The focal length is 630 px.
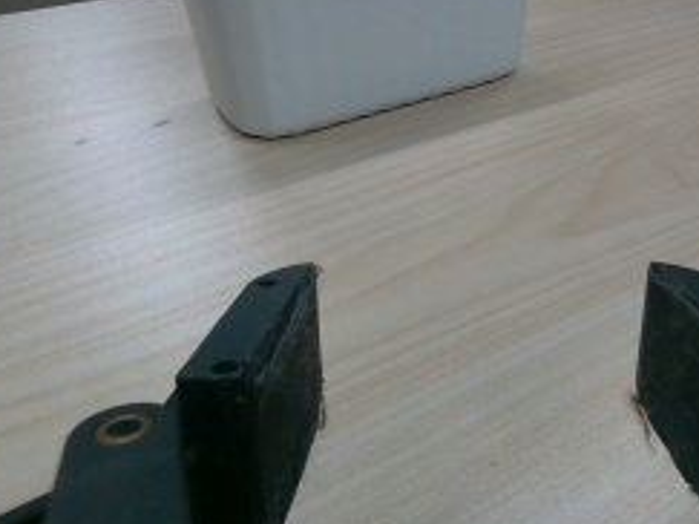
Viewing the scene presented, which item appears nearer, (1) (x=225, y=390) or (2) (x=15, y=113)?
(1) (x=225, y=390)

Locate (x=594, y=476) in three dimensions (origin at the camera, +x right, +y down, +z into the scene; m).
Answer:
(0.054, 0.047, 0.132)

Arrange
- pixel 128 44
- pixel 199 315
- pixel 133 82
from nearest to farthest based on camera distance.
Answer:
pixel 199 315
pixel 133 82
pixel 128 44

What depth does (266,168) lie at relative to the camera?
0.807 feet

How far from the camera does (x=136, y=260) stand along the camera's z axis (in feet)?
0.68

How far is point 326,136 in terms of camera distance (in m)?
0.26

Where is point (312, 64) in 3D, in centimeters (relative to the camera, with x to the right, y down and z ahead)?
(-1.4, -7.6, 24.4)

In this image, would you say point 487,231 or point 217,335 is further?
point 487,231

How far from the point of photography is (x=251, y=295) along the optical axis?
3.65 inches

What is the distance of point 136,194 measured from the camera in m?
0.24

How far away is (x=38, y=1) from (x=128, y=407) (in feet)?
5.28

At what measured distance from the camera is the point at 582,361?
0.16 m

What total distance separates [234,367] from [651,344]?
0.06m

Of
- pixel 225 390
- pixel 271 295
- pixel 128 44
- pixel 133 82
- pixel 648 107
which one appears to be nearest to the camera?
pixel 225 390

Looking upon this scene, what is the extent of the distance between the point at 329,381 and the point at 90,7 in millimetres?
357

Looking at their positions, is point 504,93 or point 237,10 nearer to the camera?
point 237,10

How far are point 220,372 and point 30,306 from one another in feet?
0.47

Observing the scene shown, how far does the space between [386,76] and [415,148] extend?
35 millimetres

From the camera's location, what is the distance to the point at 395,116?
272 millimetres

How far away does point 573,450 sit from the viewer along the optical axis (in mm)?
138

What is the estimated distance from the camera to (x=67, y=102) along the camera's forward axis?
305 mm

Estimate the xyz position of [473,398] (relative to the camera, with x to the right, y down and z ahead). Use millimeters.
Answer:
(31, 34, 152)

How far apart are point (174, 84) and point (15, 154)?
7.9cm
